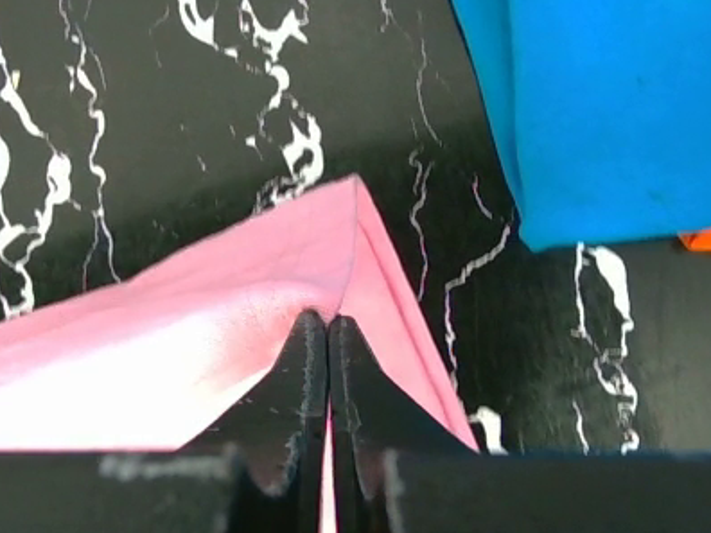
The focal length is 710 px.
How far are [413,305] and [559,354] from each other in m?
0.06

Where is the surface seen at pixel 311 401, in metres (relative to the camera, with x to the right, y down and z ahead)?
(-0.006, 0.018, 0.098)

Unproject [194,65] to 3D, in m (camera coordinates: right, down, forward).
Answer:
(-0.066, -0.083, 0.285)

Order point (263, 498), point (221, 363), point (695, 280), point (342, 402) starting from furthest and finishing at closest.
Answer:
point (695, 280) → point (221, 363) → point (342, 402) → point (263, 498)

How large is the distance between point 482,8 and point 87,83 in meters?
0.17

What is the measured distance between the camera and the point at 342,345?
0.12 m

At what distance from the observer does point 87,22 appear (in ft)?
0.96

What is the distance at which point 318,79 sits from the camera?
278 millimetres

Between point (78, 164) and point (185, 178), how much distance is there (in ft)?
0.16

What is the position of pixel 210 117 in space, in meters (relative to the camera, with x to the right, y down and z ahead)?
(-0.059, -0.061, 0.283)

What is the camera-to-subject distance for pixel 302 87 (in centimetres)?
27.9

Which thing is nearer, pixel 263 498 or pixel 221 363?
pixel 263 498

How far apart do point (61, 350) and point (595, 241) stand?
180 mm

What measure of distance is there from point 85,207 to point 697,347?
244mm

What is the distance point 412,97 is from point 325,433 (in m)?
0.20

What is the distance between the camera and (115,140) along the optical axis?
289 mm

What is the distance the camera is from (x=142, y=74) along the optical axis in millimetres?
288

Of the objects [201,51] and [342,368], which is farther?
[201,51]

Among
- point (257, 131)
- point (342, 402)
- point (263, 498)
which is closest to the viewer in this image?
point (263, 498)

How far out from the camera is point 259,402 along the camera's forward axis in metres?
0.10

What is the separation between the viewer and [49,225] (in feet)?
0.96

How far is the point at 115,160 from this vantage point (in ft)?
0.95
